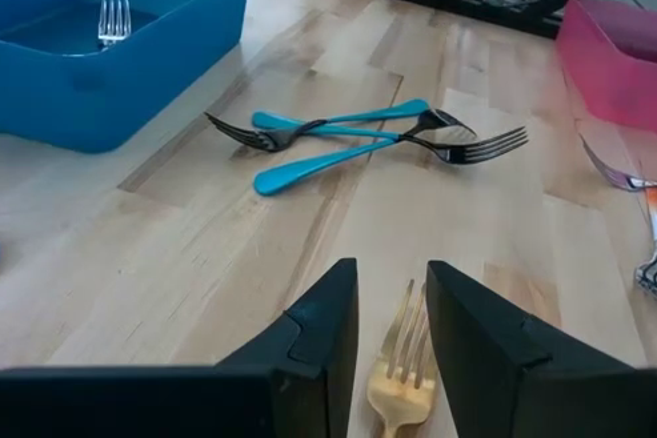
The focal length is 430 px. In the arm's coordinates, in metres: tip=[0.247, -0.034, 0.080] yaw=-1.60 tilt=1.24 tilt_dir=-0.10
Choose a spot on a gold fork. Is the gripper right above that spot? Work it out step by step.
Gold fork: pixel (401, 372)
Where the gripper would land: (332, 435)
Gap right in the image ≈ 0.029 m
Gap up in the image ≈ 0.028 m
Image right, in the arm's axes = (cos(yaw), sin(yaw)) = (cos(-1.60), sin(-1.60)) = (-0.029, -1.000)
Image up, in the arm's axes = (-sin(yaw), cos(yaw)) = (1.000, -0.029)
Move = gap right × image right + gap up × image up = 0.029 × (-0.029, -1.000) + 0.028 × (1.000, -0.029) = (0.027, -0.030) m
Goal = tip + move = (0.247, -0.034) + (0.027, -0.030) = (0.274, -0.064) m
Length of the move = √(0.027² + (-0.030)²) = 0.040 m
Lined up (within 0.02 m)? 0.040 ≥ 0.02, so no
